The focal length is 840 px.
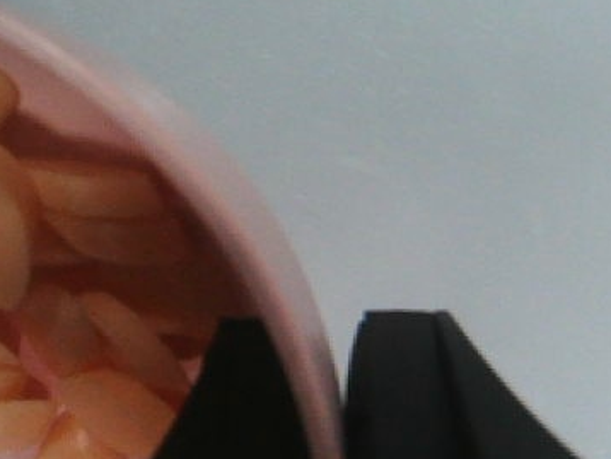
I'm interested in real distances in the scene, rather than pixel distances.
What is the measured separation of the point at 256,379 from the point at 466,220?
17.2cm

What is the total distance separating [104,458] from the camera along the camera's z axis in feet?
0.495

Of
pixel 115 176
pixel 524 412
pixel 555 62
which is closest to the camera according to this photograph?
pixel 524 412

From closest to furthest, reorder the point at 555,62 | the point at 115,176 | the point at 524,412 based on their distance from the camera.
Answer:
the point at 524,412 < the point at 115,176 < the point at 555,62

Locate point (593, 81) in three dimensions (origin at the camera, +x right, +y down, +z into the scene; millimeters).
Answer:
(88, -45, 254)

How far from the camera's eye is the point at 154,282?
0.141 meters

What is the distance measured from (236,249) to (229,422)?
11.6cm

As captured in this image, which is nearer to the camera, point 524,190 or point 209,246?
point 209,246

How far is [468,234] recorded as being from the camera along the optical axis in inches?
10.30

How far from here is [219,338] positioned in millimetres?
109

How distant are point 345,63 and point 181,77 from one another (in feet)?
0.185

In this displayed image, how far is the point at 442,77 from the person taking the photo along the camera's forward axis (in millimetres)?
263

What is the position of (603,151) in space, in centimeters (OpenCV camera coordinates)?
(9.0, -2.4, 25.4)

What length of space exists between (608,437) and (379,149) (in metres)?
0.109

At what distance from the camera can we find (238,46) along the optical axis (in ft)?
0.910

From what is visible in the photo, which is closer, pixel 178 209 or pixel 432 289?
pixel 178 209

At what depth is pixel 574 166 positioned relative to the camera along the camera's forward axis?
25.5cm

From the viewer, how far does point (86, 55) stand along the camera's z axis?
0.911ft

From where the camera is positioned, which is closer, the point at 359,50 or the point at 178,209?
the point at 178,209

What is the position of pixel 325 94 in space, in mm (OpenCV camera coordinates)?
(6, -44, 271)

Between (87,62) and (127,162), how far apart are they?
150 millimetres

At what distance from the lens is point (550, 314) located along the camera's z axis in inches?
10.13
